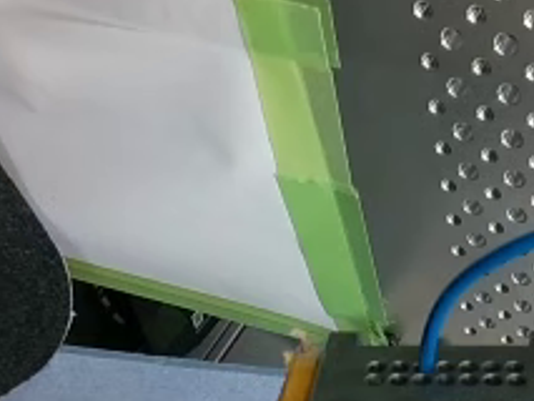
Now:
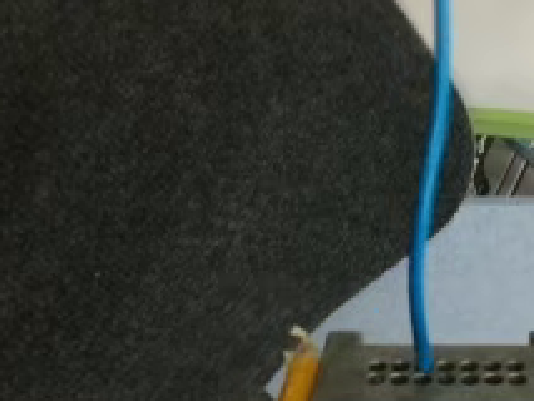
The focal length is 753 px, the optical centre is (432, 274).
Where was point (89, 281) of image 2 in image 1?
out of view
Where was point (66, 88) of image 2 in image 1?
out of view
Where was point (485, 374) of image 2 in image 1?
on the gripper
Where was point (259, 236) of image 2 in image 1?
out of view
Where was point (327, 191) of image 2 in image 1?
out of view
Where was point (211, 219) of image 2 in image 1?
out of view
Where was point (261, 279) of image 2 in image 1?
out of view
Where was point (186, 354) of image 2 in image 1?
out of view
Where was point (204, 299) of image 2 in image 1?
out of view
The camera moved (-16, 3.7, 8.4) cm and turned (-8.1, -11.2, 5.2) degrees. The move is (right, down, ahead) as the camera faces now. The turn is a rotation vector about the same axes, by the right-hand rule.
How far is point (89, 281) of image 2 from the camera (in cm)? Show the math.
Same point in image 1: out of view, so can't triangulate
Depth by eye ≈ 37.3 cm
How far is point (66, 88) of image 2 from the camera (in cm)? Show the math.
Same point in image 1: out of view, so can't triangulate
Depth by eye ≈ 34.5 cm
